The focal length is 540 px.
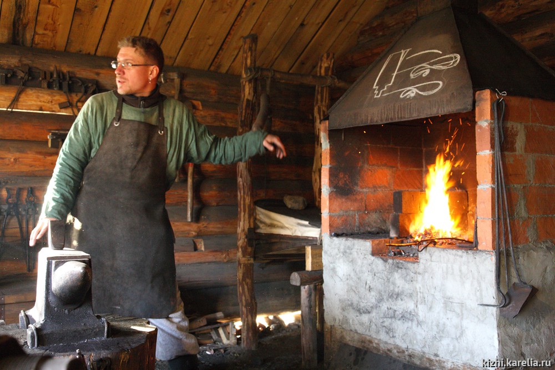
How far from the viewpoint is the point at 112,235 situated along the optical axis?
9.60ft

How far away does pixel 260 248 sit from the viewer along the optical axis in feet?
15.7

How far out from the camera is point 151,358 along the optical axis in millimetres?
2105

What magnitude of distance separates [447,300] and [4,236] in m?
3.46

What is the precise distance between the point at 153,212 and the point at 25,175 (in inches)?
80.5

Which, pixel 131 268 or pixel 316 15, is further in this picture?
pixel 316 15

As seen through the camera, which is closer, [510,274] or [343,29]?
[510,274]

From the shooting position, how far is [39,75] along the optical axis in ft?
14.8

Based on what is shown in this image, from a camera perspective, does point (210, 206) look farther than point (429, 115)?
Yes

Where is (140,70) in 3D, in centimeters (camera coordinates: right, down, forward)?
(-76, -63, 298)

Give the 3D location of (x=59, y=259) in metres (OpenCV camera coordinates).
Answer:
(-0.79, 0.27, 1.95)

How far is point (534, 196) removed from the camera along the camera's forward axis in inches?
120

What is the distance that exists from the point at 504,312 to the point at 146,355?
1839 millimetres

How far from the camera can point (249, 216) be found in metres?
4.71

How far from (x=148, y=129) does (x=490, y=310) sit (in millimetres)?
2092

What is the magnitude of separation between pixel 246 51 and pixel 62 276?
10.4ft

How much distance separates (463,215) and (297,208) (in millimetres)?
1516

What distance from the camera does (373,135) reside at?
4055 millimetres

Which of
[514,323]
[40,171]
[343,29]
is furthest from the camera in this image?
[343,29]

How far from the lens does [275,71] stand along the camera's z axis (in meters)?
4.66

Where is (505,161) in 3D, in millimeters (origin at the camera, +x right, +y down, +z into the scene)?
(1232, -128, 2912)

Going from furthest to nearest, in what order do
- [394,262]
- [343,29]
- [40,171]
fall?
[343,29] → [40,171] → [394,262]

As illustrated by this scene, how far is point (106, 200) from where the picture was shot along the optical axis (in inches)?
115
